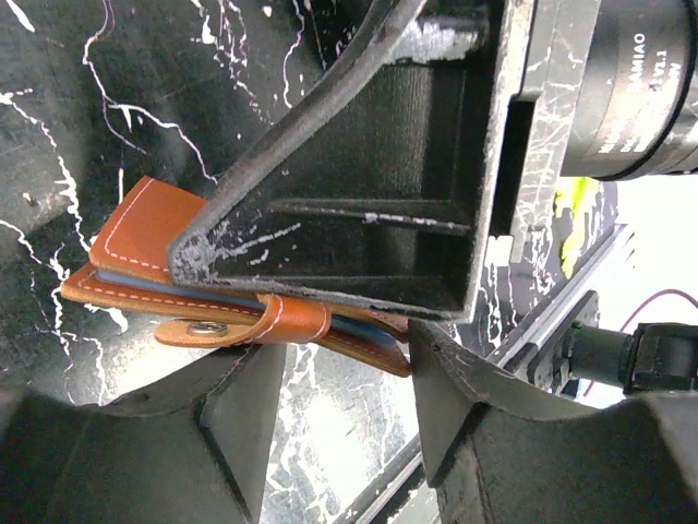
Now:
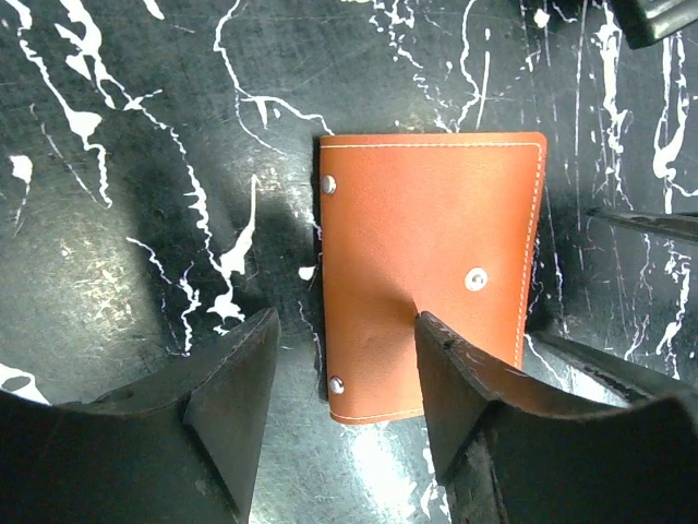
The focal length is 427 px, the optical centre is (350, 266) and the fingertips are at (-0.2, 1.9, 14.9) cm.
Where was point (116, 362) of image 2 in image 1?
out of view
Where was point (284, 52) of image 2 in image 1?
[144, 72]
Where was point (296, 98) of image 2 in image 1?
[155, 109]
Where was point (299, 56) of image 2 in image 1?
[157, 76]
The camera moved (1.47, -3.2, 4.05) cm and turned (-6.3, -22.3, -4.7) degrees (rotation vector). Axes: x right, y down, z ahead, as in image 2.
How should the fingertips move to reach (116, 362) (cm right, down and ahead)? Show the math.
In image 1: out of view, so can't triangulate
Estimated depth ~ 14.0 cm
Right of the camera = (x - centre x) * depth / focal length = (116 - 350) * 14.0 / 427 = -7.7 cm
Down from the camera = (y - centre y) * depth / focal length = (362 - 266) * 14.0 / 427 = 3.1 cm
Offset = (right, down, depth) - fingertips = (-7.7, 3.1, 14.0) - (-0.2, 1.9, 14.9) = (-7.5, 1.2, -0.9) cm
Between the fingers? no
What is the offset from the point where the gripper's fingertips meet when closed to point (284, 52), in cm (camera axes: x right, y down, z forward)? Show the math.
In image 1: (144, 72)
Lens distortion: small
Without the rotation = (144, 72) rotated by (6.3, 22.3, 4.7) degrees = (335, 25)
Disparity in x = 335 - 284 = 51 px
Pixels from centre = 335 - 350 = -15 px
Depth = (focal length * move right - pixels from centre * move ahead) / disparity = (427 * 1.47 - (-15) * 4.05) / 51 = (627.69 - (-60.75)) / 51 = 688.44 / 51 = 13.5 cm
Right of the camera = (x - centre x) * depth / focal length = (284 - 350) * 13.5 / 427 = -2.1 cm
Down from the camera = (y - centre y) * depth / focal length = (52 - 266) * 13.5 / 427 = -6.8 cm
Offset = (right, down, depth) - fingertips = (-2.1, -6.8, 13.5) - (-0.2, 1.9, 14.9) = (-1.9, -8.7, -1.4) cm
Between the fingers? no
